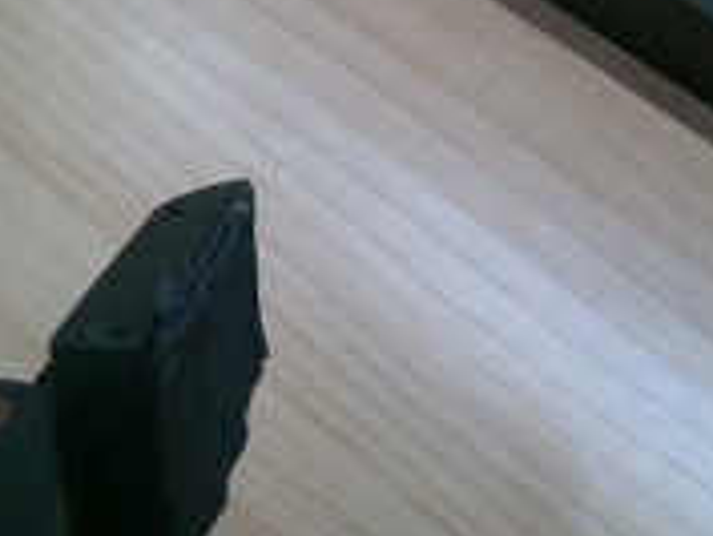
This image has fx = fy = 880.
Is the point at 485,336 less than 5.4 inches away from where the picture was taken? no
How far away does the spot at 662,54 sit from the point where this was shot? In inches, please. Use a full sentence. The camera sees the spot at 662,54 at a depth of 7.5 inches.
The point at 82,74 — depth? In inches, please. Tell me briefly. The point at 82,74 is at a depth of 8.3 inches.
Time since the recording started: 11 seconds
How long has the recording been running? The recording has been running for 11 seconds.
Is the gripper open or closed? Can't tell; only one finger is clearly visible
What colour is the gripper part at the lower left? Black
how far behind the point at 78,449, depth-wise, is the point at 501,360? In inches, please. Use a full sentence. The offset in depth of the point at 501,360 relative to the point at 78,449 is 4.3 inches.
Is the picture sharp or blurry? Somewhat blurry
